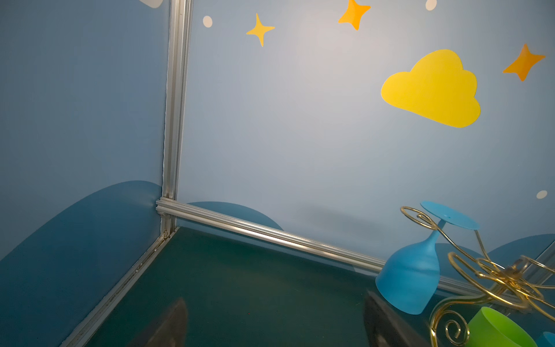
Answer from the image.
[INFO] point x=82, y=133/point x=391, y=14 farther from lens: point x=391, y=14
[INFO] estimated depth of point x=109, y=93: 33.4 centimetres
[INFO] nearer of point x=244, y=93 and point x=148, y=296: point x=148, y=296
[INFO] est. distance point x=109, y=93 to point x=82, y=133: 8.0 centimetres
